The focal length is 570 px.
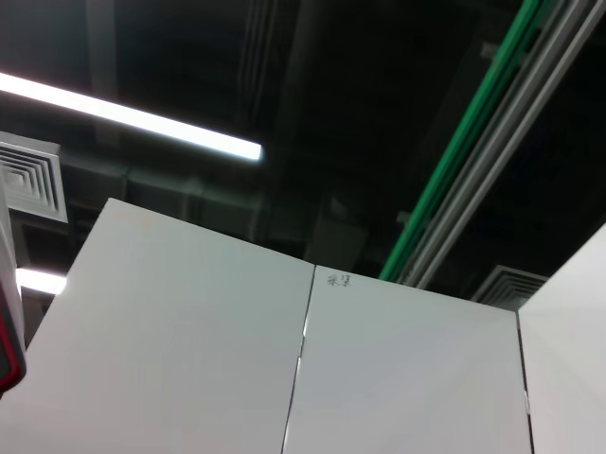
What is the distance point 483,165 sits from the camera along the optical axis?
78.80 inches

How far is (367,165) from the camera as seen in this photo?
258.5 centimetres

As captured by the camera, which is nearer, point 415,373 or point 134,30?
point 415,373

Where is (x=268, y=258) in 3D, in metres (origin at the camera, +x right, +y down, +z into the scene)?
(-0.070, 0.052, 0.986)

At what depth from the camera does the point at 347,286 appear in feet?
3.264

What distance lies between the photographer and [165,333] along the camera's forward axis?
858 mm

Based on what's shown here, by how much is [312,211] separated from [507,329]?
1.803m

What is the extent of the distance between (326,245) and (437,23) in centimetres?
118.2

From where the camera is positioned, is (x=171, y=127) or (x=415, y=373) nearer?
(x=415, y=373)

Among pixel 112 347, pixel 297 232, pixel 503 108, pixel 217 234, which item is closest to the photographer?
pixel 112 347

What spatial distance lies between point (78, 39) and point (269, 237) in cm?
125.8

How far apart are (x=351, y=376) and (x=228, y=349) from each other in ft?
0.645

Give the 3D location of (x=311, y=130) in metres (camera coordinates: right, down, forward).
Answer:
(0.008, -0.435, 2.548)

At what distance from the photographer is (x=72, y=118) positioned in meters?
2.576

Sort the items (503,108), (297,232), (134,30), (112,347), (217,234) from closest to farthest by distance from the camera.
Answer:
(112,347) < (217,234) < (503,108) < (134,30) < (297,232)

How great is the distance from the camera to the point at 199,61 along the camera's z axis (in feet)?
8.152

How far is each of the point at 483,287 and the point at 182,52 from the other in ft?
5.615

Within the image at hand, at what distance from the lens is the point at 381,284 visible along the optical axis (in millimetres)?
1016

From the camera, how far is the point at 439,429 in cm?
88.2

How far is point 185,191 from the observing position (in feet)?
9.121

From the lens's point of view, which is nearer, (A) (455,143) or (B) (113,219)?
(B) (113,219)

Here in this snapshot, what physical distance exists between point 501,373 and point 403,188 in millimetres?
1696

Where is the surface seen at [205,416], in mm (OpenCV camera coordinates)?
(-145, 264, 807)
